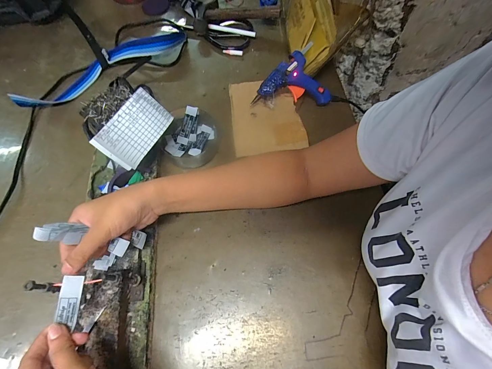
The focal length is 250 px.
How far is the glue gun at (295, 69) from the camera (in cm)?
44.4
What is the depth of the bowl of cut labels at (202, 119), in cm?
42.1
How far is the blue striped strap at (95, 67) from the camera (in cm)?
49.9
